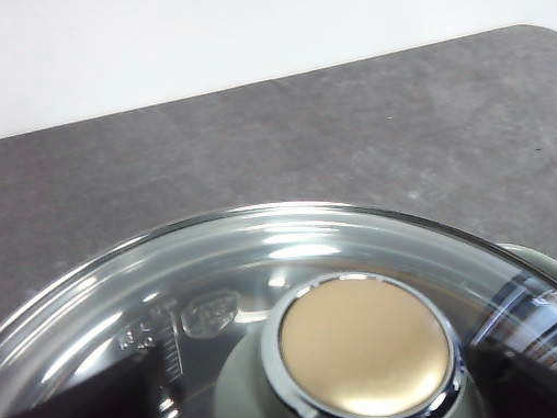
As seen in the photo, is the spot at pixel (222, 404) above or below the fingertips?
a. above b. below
b
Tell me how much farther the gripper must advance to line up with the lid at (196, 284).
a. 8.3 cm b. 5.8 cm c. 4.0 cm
a
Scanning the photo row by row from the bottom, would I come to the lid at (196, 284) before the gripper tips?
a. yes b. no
b
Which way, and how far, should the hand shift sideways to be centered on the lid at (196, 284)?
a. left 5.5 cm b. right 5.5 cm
a
